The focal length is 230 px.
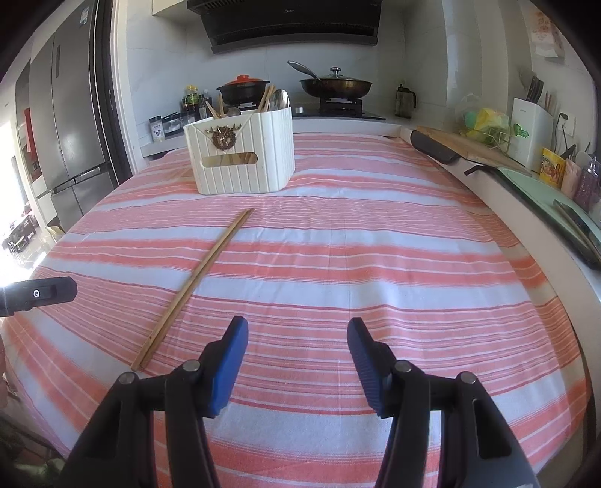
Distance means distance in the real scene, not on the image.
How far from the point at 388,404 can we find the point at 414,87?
133.3cm

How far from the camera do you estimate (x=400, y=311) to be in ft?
0.544

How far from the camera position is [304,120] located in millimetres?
671

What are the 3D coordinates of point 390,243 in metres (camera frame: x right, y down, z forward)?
(0.100, -0.017, 0.231)

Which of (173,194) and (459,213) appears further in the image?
(173,194)

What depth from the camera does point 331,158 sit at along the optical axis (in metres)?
0.449

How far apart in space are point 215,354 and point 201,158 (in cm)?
32.8

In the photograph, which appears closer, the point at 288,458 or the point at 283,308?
the point at 288,458

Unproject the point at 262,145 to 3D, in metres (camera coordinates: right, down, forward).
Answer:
(-0.048, -0.159, 0.292)

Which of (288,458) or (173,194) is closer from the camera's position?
(288,458)

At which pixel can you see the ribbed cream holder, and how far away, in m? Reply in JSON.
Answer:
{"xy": [244, 158], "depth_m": 0.311}

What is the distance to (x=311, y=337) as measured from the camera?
0.513ft

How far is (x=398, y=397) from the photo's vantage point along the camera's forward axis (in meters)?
0.063

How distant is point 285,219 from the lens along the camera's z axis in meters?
0.279

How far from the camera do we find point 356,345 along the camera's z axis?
0.099 meters

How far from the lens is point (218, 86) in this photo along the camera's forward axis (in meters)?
1.008

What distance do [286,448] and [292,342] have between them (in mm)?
74

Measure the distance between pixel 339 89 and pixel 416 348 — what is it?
95.3 cm
